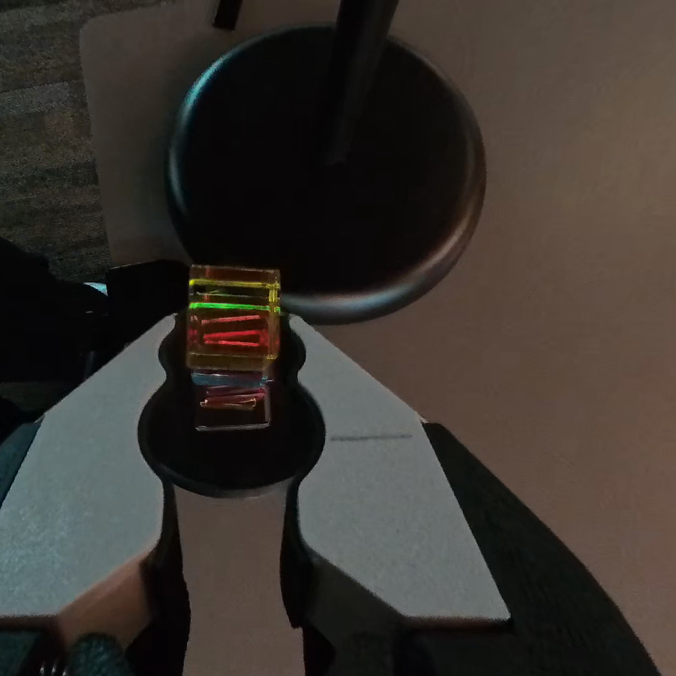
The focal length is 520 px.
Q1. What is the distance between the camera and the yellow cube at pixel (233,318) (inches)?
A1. Looks like 5.2 in.

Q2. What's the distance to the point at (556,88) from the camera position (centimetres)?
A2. Its depth is about 48.5 cm.

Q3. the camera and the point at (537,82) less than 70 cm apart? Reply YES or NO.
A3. YES.

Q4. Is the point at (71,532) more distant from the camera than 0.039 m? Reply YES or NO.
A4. YES.

